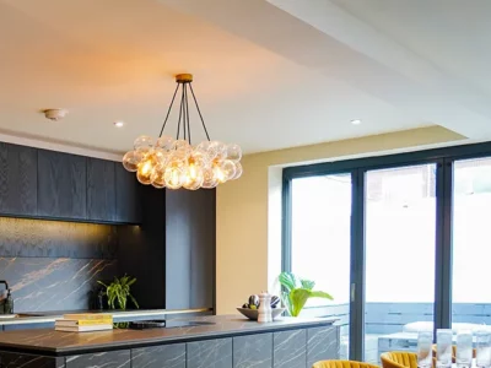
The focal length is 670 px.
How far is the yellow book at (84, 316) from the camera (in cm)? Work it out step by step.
Opposite edges: (62, 316), (112, 316)
Physical span: about 30.1 cm
Span in the image = 112 - 62 = 50 px
Depth = focal length * physical span / span in the image = 670 * 30.1 / 50 = 403.3 cm
